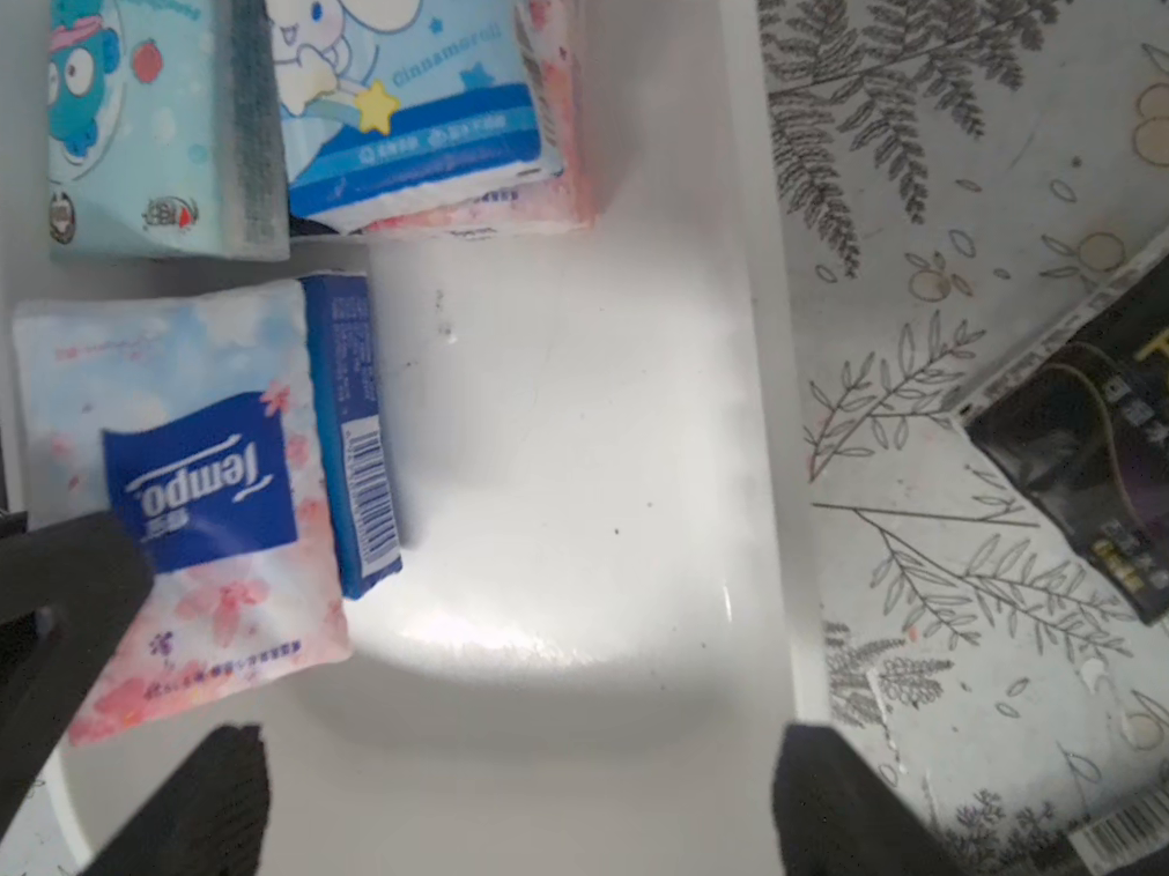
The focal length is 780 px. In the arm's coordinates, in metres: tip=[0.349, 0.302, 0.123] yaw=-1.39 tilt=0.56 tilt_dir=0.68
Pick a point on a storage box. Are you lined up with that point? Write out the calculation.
Storage box: at (623, 411)
Spot straight below the gripper: (643, 555)
Error right in the picture ≈ -0.004 m
Error up in the picture ≈ 0.033 m
Picture right, in the arm's axes = (cos(yaw), sin(yaw)) = (cos(-1.39), sin(-1.39)) = (0.180, -0.984)
Picture up, in the arm's axes = (-sin(yaw), cos(yaw)) = (0.984, 0.180)
Move = error right · picture right + error up · picture up = -0.004 · (0.180, -0.984) + 0.033 · (0.984, 0.180) = (0.032, 0.010) m
Target = tip + move = (0.349, 0.302) + (0.032, 0.010) = (0.381, 0.312) m
Distance to move = √(0.032² + 0.010²) = 0.034 m
Lined up (within 0.02 m)? 0.034 ≥ 0.02, so no
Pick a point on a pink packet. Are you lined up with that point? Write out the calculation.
Pink packet: at (552, 30)
Spot straight below the gripper: (643, 555)
Error right in the picture ≈ -0.014 m
Error up in the picture ≈ 0.111 m
Picture right, in the arm's axes = (cos(yaw), sin(yaw)) = (cos(-1.39), sin(-1.39)) = (0.180, -0.984)
Picture up, in the arm's axes = (-sin(yaw), cos(yaw)) = (0.984, 0.180)
Move = error right · picture right + error up · picture up = -0.014 · (0.180, -0.984) + 0.111 · (0.984, 0.180) = (0.107, 0.034) m
Target = tip + move = (0.349, 0.302) + (0.107, 0.034) = (0.456, 0.336) m
Distance to move = √(0.107² + 0.034²) = 0.112 m
Lined up (within 0.02 m)? 0.112 ≥ 0.02, so no
